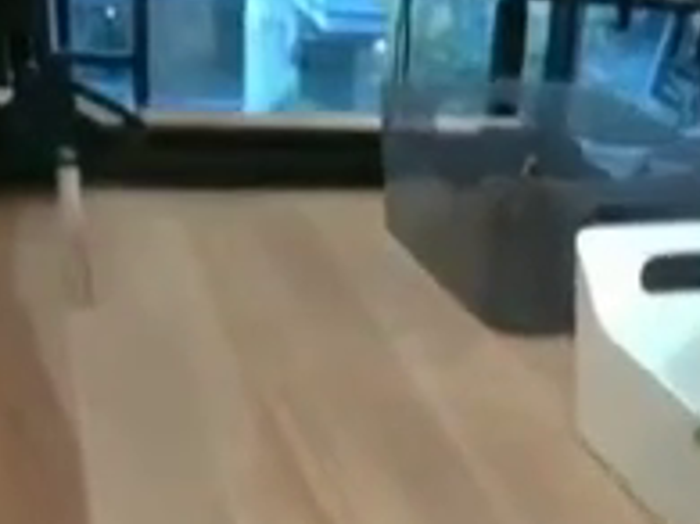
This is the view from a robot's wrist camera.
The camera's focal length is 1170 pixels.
Ranking point column 263, row 439 and point column 622, row 116 by depth, the farther comes out as point column 622, row 116.
In this image, point column 91, row 321 is behind point column 651, row 500 by roughly 15.0 centimetres.
The estimated depth of point column 256, row 195 from the camera is 74.3 centimetres.
The distance from the camera to point column 62, row 55 is 77.1 centimetres.
In camera coordinates, point column 310, row 206 has a depth of 73.5 centimetres.
